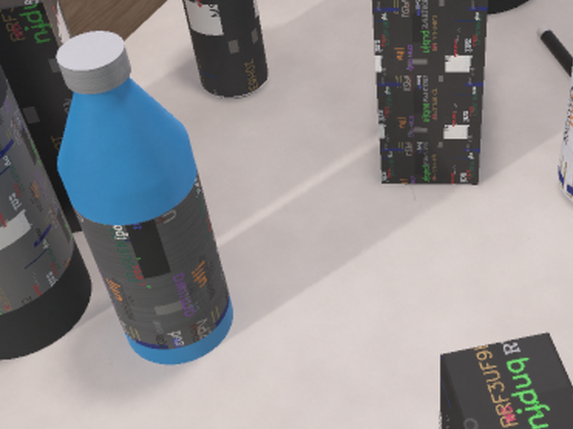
[request] The bottle at x=141, y=206 is how far from the surface at x=19, y=260 in centimetres? A rough figure will do.
[reply] 10
[request] The surface at x=484, y=23 is how far from the surface at x=31, y=315 in centimetres? A rough figure will do.
[reply] 31
[request] The surface at x=98, y=355 is how far from the surface at x=284, y=334 in centimetres? A rough figure will do.
[reply] 11
